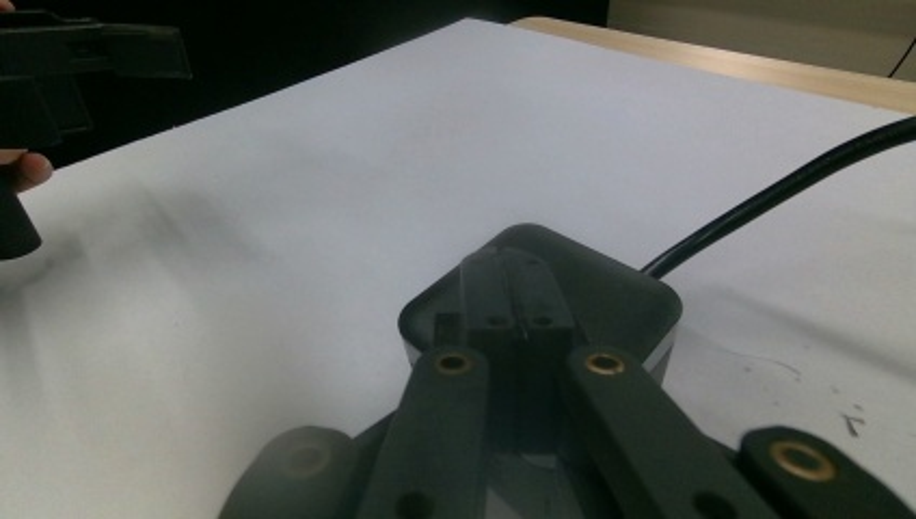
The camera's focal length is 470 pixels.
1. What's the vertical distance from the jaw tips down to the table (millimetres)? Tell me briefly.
The tips are 73 millimetres up.
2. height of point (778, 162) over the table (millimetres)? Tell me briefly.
Its height is 0 millimetres.
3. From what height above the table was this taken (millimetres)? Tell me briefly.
It's 153 millimetres up.
